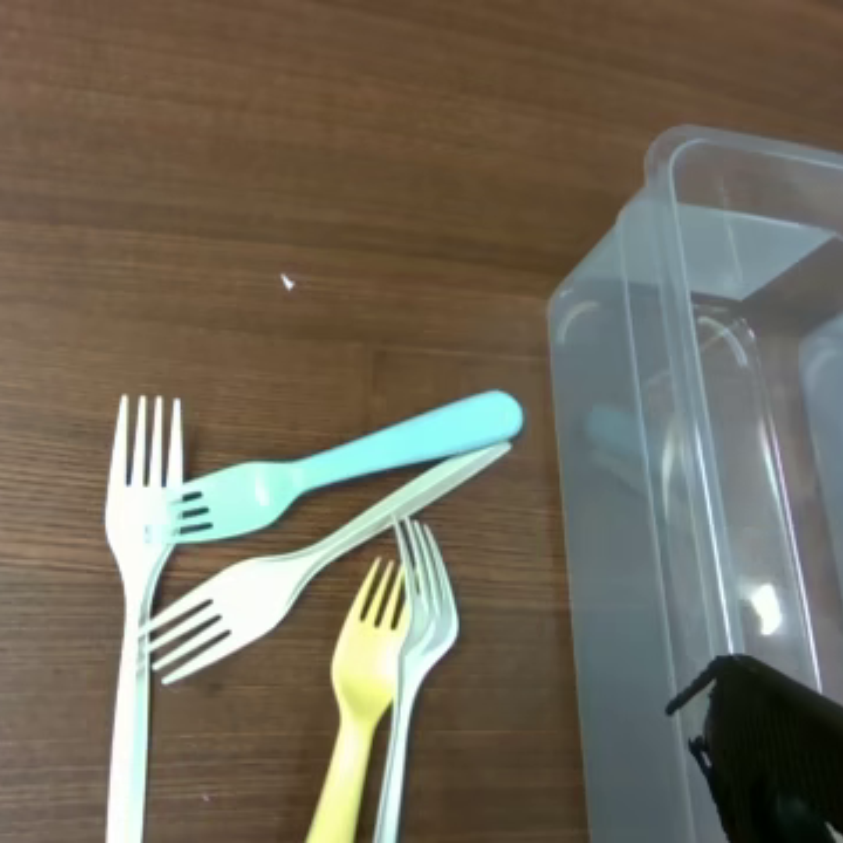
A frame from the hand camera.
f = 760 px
Operator: Which should a helper touch first if told to work through the objects from right to left in this photo, the thin white utensil seen at column 232, row 610 or the yellow fork seen at column 366, row 654?
Robot: the yellow fork
Operator: Dragging a cursor across the photo from the left edge to the right edge, which would it pass first, the yellow fork seen at column 366, row 654 or the white fork seen at column 139, row 490?
Robot: the white fork
Operator: Which side of the gripper, left or right, faces toward the white fork seen at column 139, row 490 in the camera image?
Robot: left
